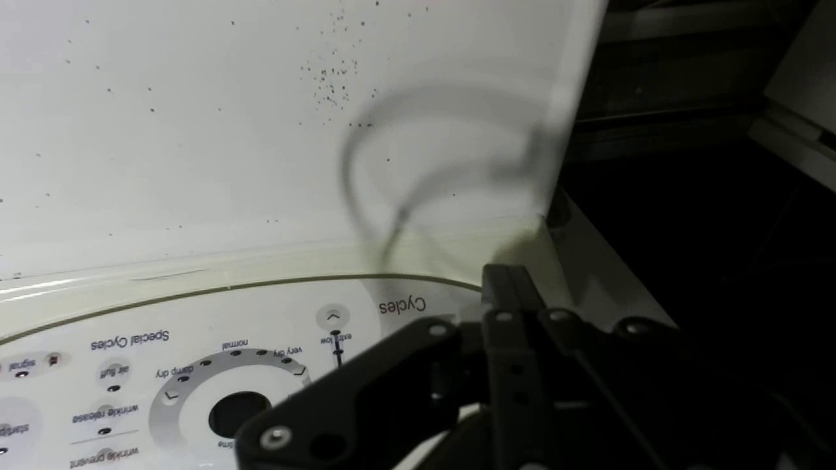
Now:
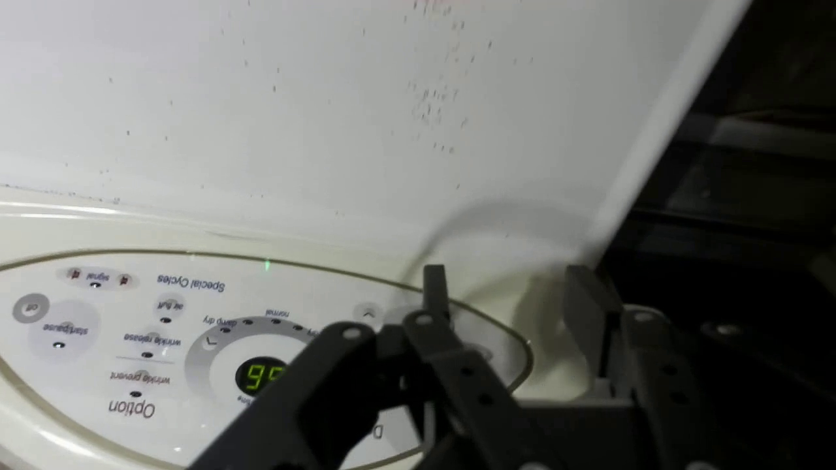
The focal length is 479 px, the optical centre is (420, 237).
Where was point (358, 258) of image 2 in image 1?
[305, 262]
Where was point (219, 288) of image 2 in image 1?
[163, 337]
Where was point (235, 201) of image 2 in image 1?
[153, 239]
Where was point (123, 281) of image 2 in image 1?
[52, 360]
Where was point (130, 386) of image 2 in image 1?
[95, 468]
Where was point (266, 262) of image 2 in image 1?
[207, 294]
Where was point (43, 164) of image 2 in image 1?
out of view
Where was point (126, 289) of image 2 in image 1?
[58, 368]
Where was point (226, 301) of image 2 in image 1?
[175, 348]
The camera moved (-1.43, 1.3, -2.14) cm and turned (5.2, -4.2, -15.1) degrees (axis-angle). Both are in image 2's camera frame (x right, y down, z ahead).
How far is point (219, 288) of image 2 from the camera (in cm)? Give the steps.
In image 1: (163, 337)
Lens distortion: small
With the camera's turn undone = (163, 337) rotated by (-5.2, 4.2, 15.1) degrees = (180, 313)
Parallax in x = 180 - 219 = -39 px
Pixels from centre = 180 - 420 = -240 px
Depth = (focal length * move right - pixels from centre * move ahead) / parallax = (479 * (-1.43) - (-240) * (-2.14)) / (-39) = (-684.97 - 513.6) / (-39) = -1198.57 / (-39) = 30.7 cm
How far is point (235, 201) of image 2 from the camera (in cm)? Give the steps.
In image 1: (153, 239)
Lens distortion: small
With the camera's turn undone = (153, 239) rotated by (-5.2, 4.2, 15.1) degrees = (200, 219)
Parallax in x = 200 - 235 = -35 px
Pixels from centre = 200 - 420 = -220 px
Depth = (focal length * move right - pixels from centre * move ahead) / parallax = (479 * (-1.43) - (-220) * (-2.14)) / (-35) = (-684.97 - 470.8) / (-35) = -1155.77 / (-35) = 33.0 cm
